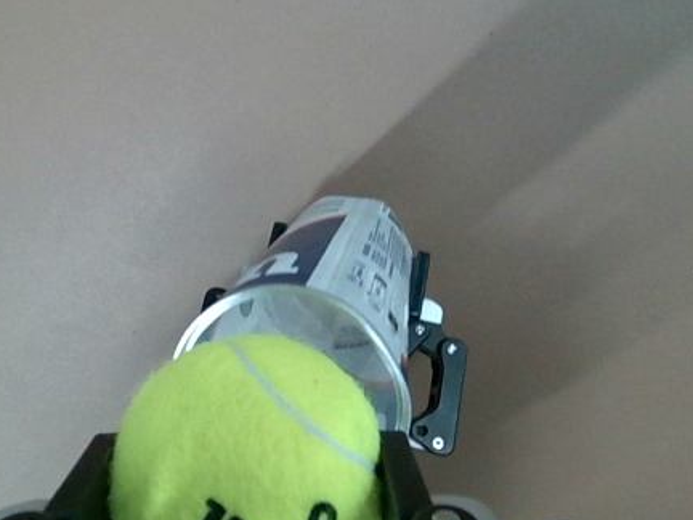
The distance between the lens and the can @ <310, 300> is 183 mm.
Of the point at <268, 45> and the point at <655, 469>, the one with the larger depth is the point at <655, 469>.
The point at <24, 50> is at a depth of 360 mm.
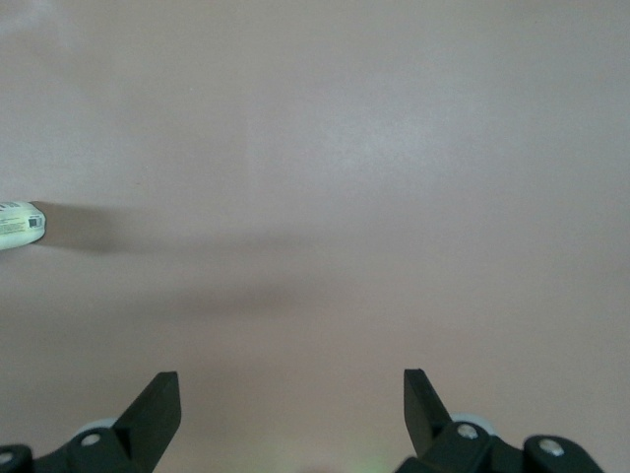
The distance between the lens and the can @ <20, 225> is 590 mm.
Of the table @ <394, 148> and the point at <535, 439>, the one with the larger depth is the table @ <394, 148>.
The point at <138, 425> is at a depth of 119 mm.
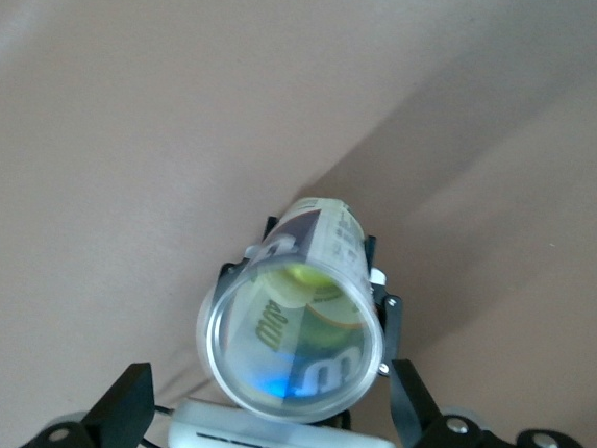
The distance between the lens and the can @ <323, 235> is 193 mm.
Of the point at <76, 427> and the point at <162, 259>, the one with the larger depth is the point at <162, 259>.
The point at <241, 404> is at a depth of 180 mm.
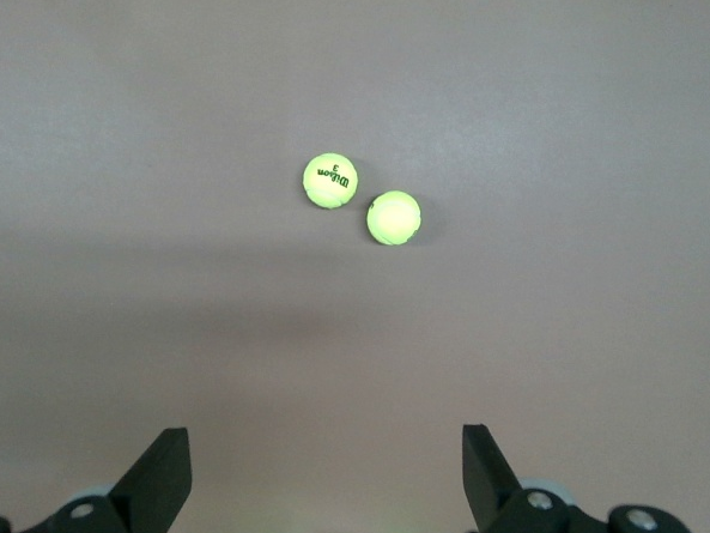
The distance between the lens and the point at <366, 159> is 612 mm.
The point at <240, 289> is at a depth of 652 mm.
